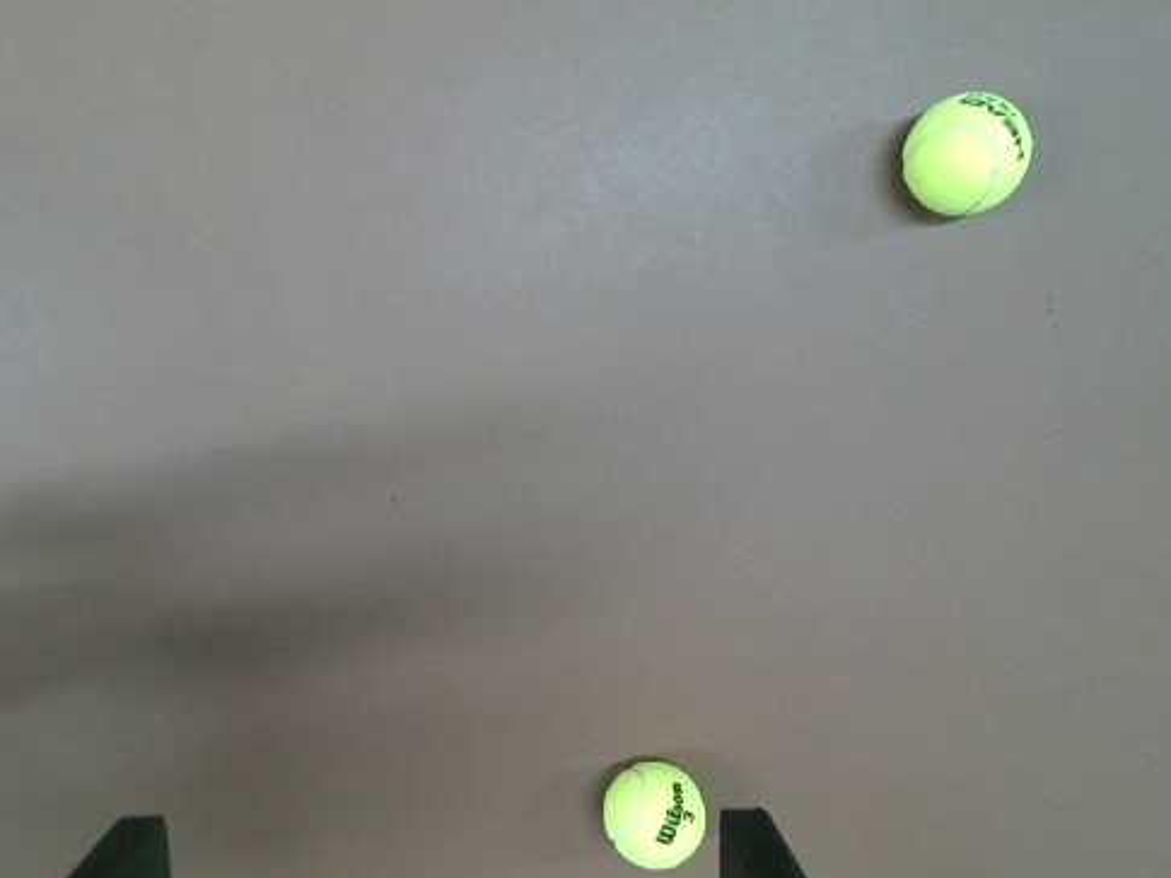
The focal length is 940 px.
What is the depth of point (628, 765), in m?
0.66
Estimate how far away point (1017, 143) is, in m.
0.51
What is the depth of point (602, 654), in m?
0.64
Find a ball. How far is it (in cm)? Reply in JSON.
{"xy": [966, 155], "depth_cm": 51.1}
